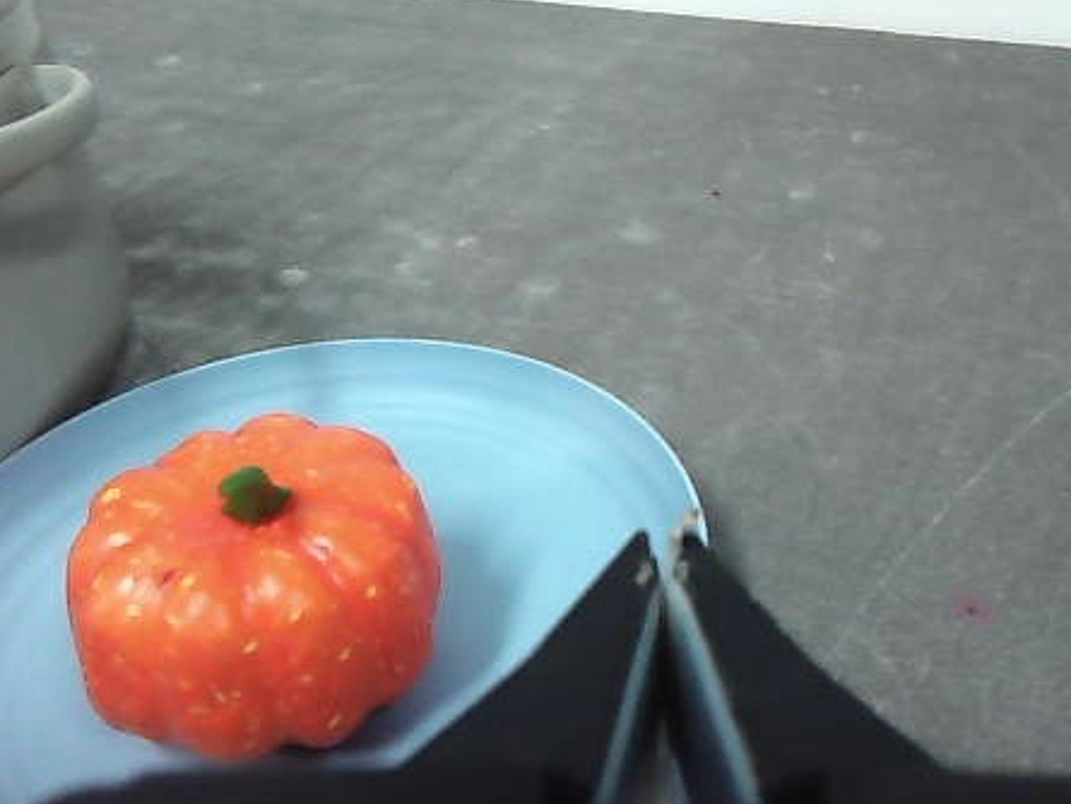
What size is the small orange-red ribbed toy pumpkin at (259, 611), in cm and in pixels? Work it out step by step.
Actual size ≈ 7.4 cm
Endpoints: (222, 431), (288, 745)
Size in the image = √((288 − 222)² + (745 − 431)²) = 321 px
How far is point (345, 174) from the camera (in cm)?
52.7
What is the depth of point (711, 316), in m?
0.420
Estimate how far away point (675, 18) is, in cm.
75.9
